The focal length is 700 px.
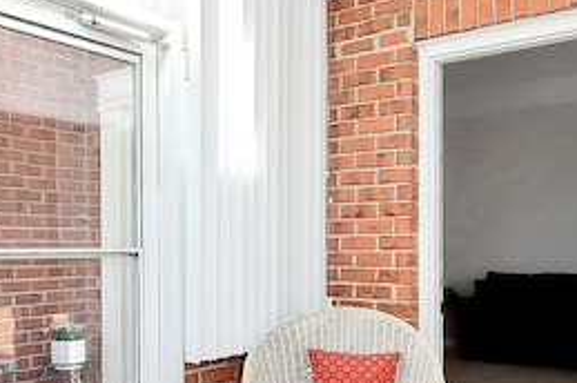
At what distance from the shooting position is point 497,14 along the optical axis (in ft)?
10.2

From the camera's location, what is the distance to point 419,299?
331 cm

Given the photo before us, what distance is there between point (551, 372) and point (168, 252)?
4.64 meters

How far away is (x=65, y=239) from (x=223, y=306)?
2.47 ft

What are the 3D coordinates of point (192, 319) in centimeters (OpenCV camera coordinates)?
(-39, 52, 280)

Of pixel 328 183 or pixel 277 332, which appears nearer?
pixel 277 332

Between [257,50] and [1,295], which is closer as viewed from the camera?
[1,295]

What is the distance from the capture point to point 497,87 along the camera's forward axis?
22.8 feet

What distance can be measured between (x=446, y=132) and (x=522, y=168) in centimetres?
88

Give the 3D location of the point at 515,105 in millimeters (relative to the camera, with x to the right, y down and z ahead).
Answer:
(2303, -850, 7062)

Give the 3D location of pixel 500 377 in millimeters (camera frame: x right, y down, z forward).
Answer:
(1888, 1660, 6019)

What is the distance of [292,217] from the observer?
340 cm

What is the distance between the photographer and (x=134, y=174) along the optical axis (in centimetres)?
276

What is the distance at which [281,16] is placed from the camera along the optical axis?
3.40m

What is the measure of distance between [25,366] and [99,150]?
824 mm

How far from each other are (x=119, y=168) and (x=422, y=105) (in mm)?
1524

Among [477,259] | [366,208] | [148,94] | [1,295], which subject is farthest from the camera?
[477,259]

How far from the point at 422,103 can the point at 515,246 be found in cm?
403

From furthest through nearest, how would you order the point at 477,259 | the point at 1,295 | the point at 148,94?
the point at 477,259, the point at 148,94, the point at 1,295

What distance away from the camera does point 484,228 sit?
283 inches

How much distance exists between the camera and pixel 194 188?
2.84 meters

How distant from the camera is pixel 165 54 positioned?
2.85 m

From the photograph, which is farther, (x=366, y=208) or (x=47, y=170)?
(x=366, y=208)
